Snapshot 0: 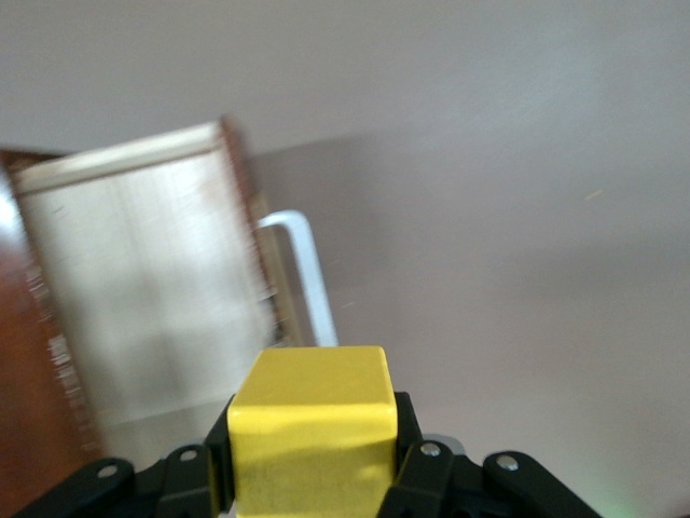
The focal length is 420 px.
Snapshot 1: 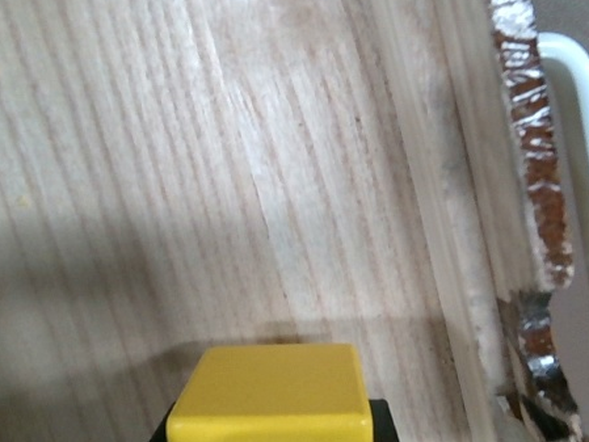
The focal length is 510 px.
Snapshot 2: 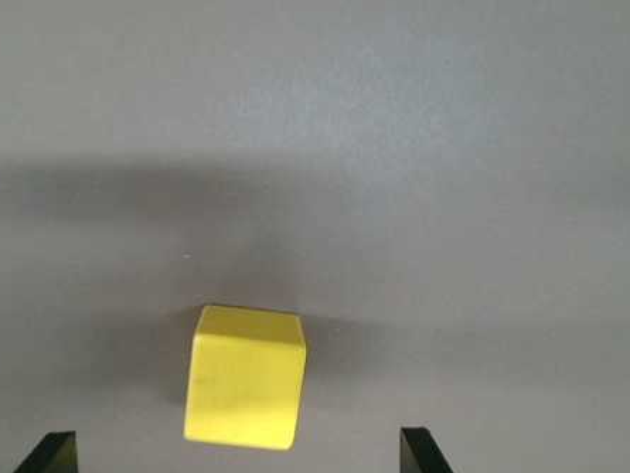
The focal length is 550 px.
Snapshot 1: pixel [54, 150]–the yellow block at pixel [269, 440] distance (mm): 121
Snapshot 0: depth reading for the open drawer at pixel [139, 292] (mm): 384
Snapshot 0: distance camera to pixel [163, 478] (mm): 107
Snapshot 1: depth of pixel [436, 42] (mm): 131
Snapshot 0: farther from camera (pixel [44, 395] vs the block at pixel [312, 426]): pixel [44, 395]
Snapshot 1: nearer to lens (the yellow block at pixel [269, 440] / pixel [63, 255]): yellow block at pixel [269, 440]
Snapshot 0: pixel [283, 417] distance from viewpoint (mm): 120
